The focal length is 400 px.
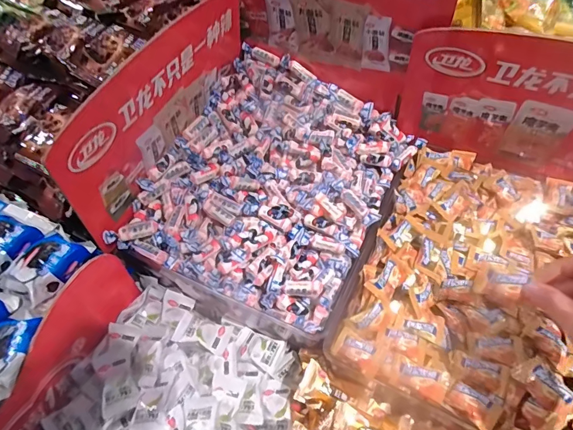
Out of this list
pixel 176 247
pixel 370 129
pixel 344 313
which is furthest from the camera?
pixel 370 129

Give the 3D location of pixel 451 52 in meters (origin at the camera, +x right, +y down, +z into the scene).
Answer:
(0.159, -0.157, 0.381)

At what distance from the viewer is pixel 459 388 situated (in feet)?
1.069

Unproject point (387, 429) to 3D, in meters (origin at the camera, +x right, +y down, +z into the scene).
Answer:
(0.086, 0.182, 0.336)

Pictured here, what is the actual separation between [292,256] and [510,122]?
0.268m

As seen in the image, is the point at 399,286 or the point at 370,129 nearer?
the point at 399,286

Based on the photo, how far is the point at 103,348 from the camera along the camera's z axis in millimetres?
422

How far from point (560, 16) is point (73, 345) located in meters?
0.751

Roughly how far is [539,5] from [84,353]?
0.751m

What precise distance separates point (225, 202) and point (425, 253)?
0.692 feet

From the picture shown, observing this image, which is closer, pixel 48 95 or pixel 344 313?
pixel 344 313

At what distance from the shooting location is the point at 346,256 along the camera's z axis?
0.418 m

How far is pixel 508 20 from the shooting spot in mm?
529

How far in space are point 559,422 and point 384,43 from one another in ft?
1.229

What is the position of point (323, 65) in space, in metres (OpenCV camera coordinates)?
(0.047, -0.187, 0.496)

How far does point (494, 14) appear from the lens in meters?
0.528

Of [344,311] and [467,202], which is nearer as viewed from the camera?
[344,311]

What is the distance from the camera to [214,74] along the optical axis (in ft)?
1.548

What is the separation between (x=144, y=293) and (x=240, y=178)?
179mm

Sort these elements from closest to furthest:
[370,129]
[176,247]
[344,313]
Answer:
[344,313]
[176,247]
[370,129]

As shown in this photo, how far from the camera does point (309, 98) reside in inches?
19.12

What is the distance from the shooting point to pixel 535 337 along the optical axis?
34.3 centimetres

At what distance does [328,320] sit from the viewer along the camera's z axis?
1.218ft
